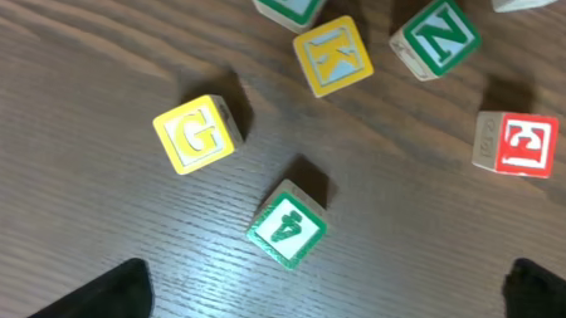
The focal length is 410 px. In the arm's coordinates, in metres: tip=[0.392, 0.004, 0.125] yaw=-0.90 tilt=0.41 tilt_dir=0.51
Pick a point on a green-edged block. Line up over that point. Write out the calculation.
Green-edged block: pixel (287, 231)
Spot straight below the gripper: (307, 191)
Gap right in the picture ≈ -0.010 m
Gap up in the picture ≈ -0.018 m
Picture right, in the arm's axes = (cos(yaw), sin(yaw)) = (cos(-0.90), sin(-0.90)) = (0.622, -0.783)
Picture up, in the arm's axes = (-sin(yaw), cos(yaw)) = (0.783, 0.622)
Move = gap right × picture right + gap up × picture up = -0.010 × (0.622, -0.783) + (-0.018) × (0.783, 0.622) = (-0.020, -0.003) m
Target = tip + move = (0.392, 0.004) + (-0.020, -0.003) = (0.372, 0.001) m
Distance to move = √((-0.020)² + (-0.003)²) = 0.02022 m
Lined up to begin with (within 0.02 m)? 0.02022 ≥ 0.02, so no
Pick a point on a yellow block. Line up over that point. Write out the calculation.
Yellow block: pixel (328, 48)
Spot straight below the gripper: (307, 191)
Gap right in the picture ≈ 0.009 m
Gap up in the picture ≈ 0.071 m
Picture right, in the arm's axes = (cos(yaw), sin(yaw)) = (cos(-0.90), sin(-0.90)) = (0.622, -0.783)
Picture up, in the arm's axes = (-sin(yaw), cos(yaw)) = (0.783, 0.622)
Move = gap right × picture right + gap up × picture up = 0.009 × (0.622, -0.783) + 0.071 × (0.783, 0.622) = (0.061, 0.037) m
Target = tip + move = (0.392, 0.004) + (0.061, 0.037) = (0.453, 0.041) m
Distance to move = √(0.061² + 0.037²) = 0.071 m
Lined up to begin with (within 0.02 m)? 0.071 ≥ 0.02, so no
